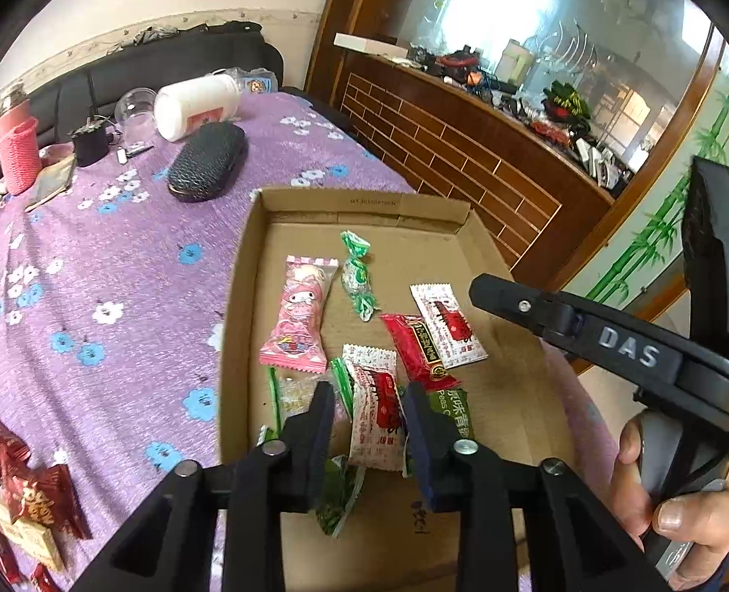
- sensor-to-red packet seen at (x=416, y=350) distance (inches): 8
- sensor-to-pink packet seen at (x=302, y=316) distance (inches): 7
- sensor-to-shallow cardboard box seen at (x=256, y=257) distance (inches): 9
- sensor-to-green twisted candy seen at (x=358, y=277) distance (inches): 8
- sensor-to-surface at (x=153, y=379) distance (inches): 6
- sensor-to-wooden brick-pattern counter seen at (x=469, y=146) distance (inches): 29
